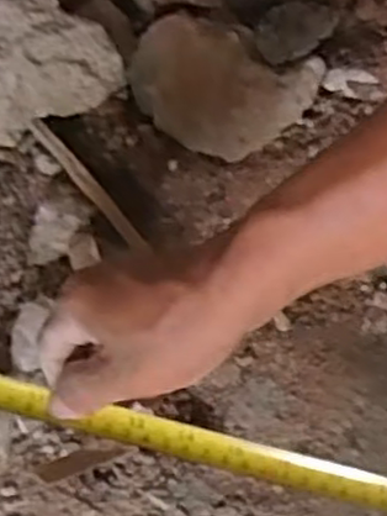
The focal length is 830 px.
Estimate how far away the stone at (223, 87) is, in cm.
50.1
